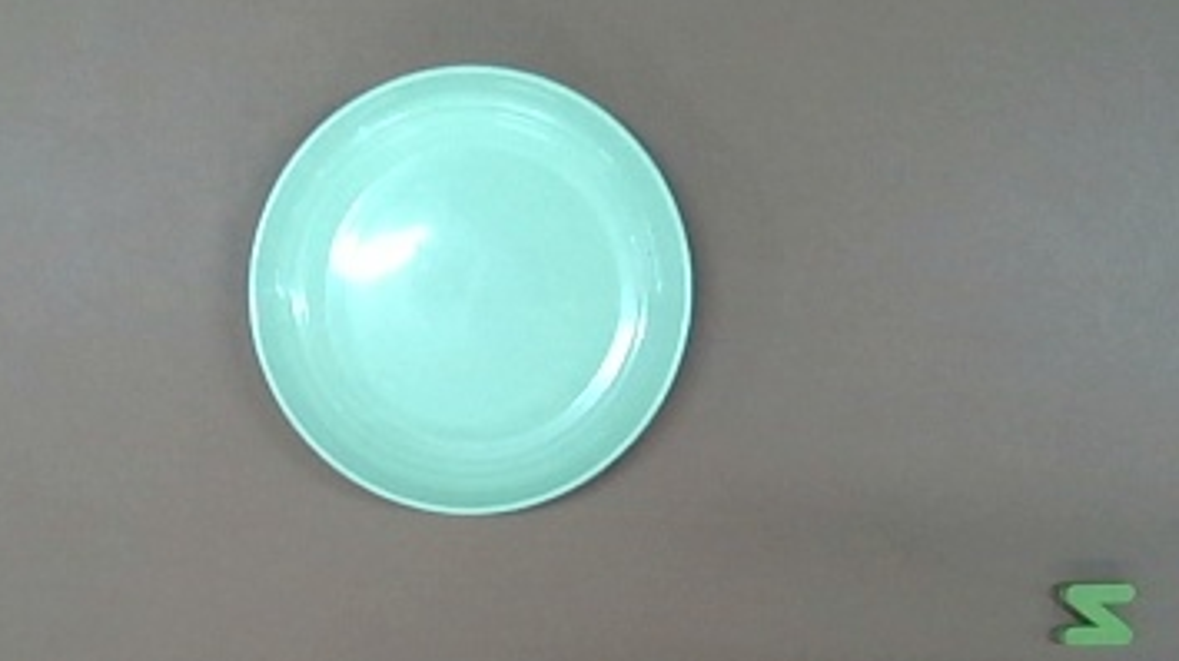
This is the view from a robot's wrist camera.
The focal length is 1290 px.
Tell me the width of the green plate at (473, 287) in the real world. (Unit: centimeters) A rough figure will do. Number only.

20

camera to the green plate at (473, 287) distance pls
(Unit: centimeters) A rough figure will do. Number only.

60

